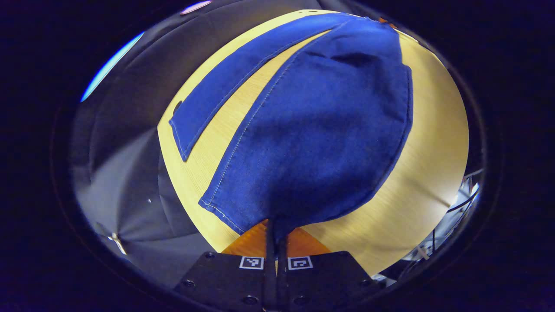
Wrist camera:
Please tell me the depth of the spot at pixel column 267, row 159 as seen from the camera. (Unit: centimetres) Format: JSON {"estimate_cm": 15}
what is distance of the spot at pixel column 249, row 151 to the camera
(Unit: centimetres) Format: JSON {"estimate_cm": 16}
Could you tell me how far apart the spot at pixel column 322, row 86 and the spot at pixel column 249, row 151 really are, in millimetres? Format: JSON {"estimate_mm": 123}
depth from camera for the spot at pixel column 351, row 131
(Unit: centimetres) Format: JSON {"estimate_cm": 11}
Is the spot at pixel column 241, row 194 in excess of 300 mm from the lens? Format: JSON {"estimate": false}
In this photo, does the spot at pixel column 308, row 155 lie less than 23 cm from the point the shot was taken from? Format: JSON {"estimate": true}
